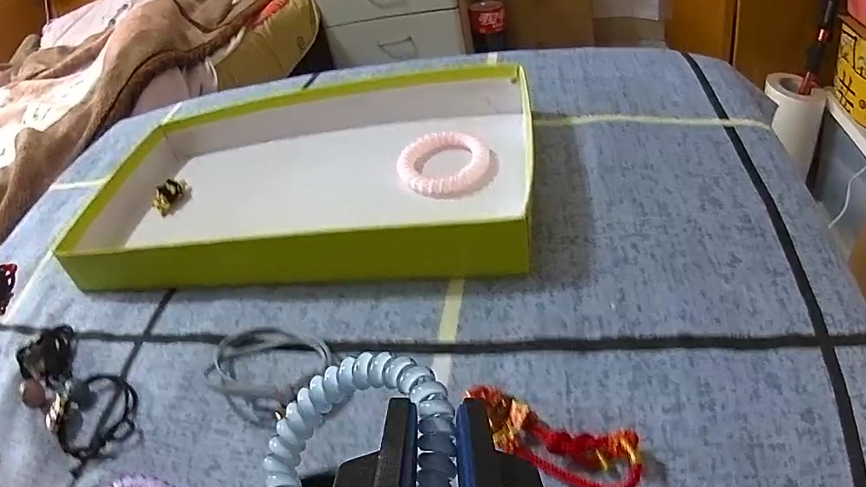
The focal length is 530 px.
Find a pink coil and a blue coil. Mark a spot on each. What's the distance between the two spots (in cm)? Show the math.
Pink coil: at (446, 140), depth ~ 29.4 cm
Blue coil: at (328, 390), depth ~ 13.8 cm
Difference across the image ~ 11.7 cm
Depth difference = 29.4 - 13.8 = 15.6 cm
Straight-line distance = sqrt(difference across the image**2 + depth difference**2) = sqrt(11.7**2 + 15.6**2) = 19.5 cm
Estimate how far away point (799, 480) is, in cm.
13.2
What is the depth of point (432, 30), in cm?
128.7
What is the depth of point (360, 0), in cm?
123.6
